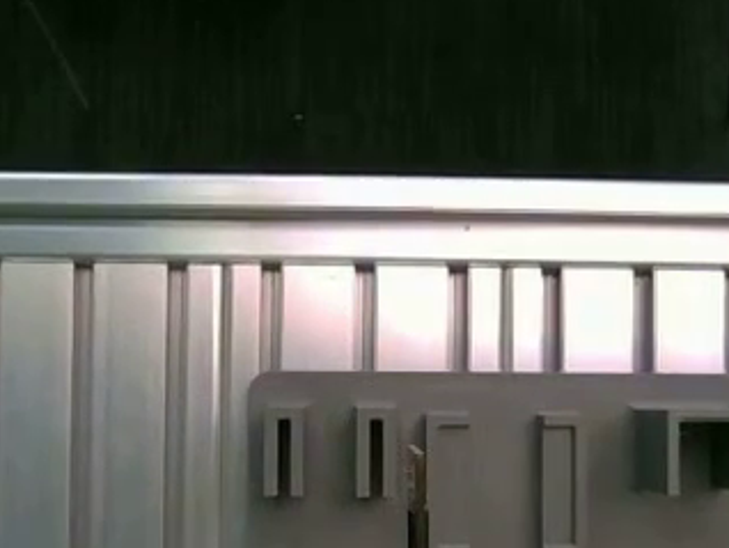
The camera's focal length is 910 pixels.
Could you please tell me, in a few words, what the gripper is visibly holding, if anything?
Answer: Nothing that can be seen
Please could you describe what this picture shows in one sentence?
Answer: A grey panel with raised rectangular slots and frames lies in front of a shiny, silvery grooved surface, with a dark area beyond it at the top.
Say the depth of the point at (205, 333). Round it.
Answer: approximately 38 cm
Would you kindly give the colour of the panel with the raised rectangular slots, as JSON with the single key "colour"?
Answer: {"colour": "grey"}
